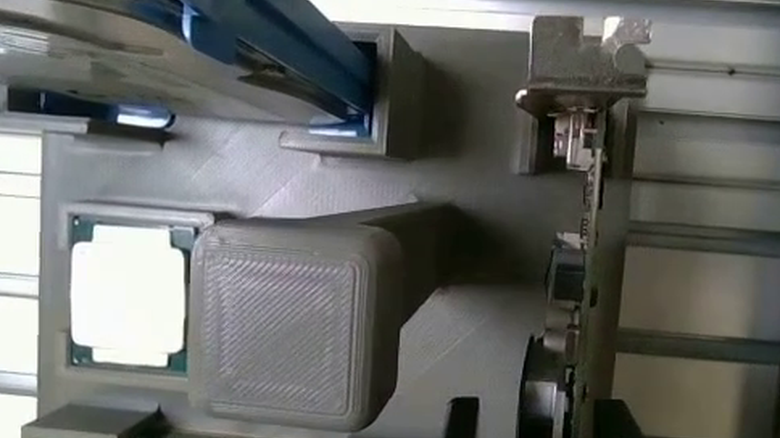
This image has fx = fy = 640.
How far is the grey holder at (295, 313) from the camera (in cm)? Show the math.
True size ~ 2.9 cm
Edges: (309, 427), (321, 220)
Apparent size = sqrt((321 - 309)**2 + (427 - 220)**2) = 207 px
Depth = focal length * true size / apparent size = 640 * 2.9 / 207 = 9.0 cm
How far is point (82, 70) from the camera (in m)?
0.149
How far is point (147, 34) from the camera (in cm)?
10.2
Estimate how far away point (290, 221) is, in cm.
9.5
